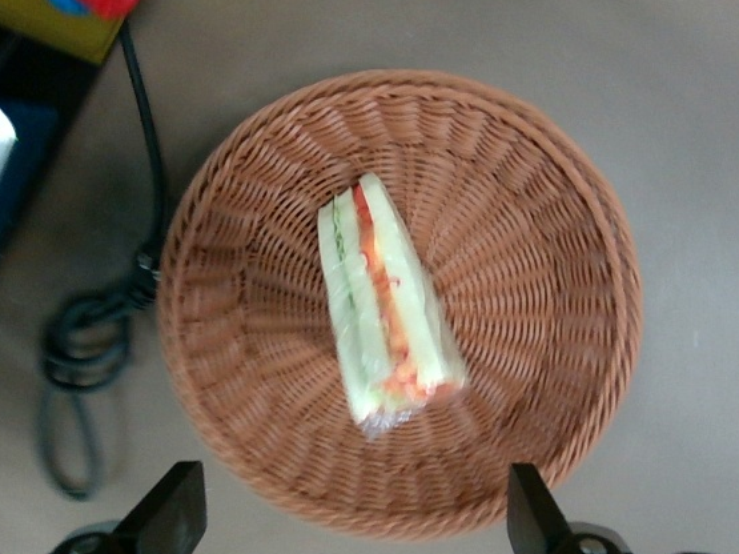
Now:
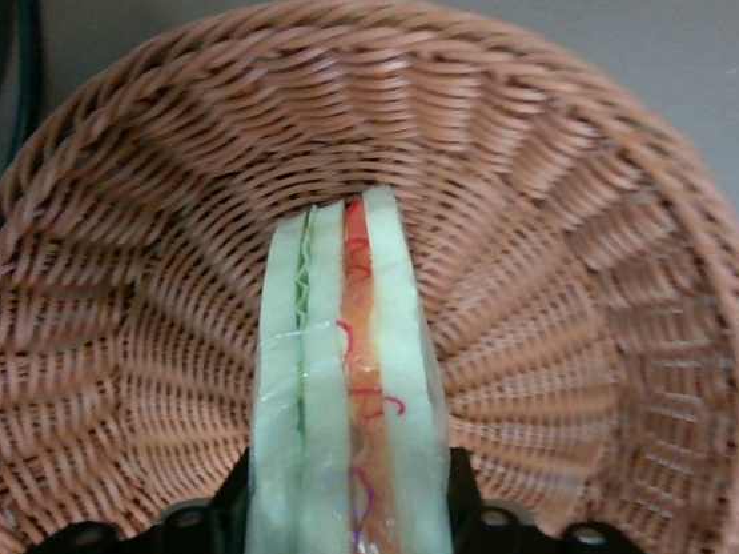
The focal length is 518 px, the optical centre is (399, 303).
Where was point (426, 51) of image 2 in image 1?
[386, 94]
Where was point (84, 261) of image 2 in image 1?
[218, 260]
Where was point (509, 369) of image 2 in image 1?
[481, 264]
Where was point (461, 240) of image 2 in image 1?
[432, 194]
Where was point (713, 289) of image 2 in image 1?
[573, 183]
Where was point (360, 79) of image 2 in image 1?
[353, 116]
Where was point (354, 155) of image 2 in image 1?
[358, 159]
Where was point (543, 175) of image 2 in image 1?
[470, 144]
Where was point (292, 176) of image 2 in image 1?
[324, 181]
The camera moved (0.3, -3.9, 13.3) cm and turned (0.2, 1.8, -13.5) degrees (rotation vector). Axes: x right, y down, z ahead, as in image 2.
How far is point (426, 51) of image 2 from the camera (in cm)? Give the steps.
Match in image 1: (386, 94)
Lens distortion: small
Without the rotation = (386, 94) rotated by (-0.2, -1.8, 13.5) degrees = (419, 97)
Disparity in y = 97 − 51 = 46 px
Pixels from centre = 97 − 303 = -206 px
Depth = (focal length × move down − pixels from centre × move ahead) / disparity = (518 × (-3.9) − (-206) × 13.3) / 46 = (-2020.2 − (-2739.8)) / 46 = 719.6 / 46 = 15.6 cm
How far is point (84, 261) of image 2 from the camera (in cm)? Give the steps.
Match in image 1: (218, 260)
Lens distortion: small
Without the rotation = (218, 260) rotated by (-0.2, -1.8, 13.5) degrees = (215, 218)
Disparity in x = 215 − 84 = 131 px
Pixels from centre = 215 − 399 = -184 px
Depth = (focal length × move right − pixels from centre × move ahead) / disparity = (518 × 0.3 − (-184) × 13.3) / 131 = (155.4 − (-2447.2)) / 131 = 2602.6 / 131 = 19.9 cm
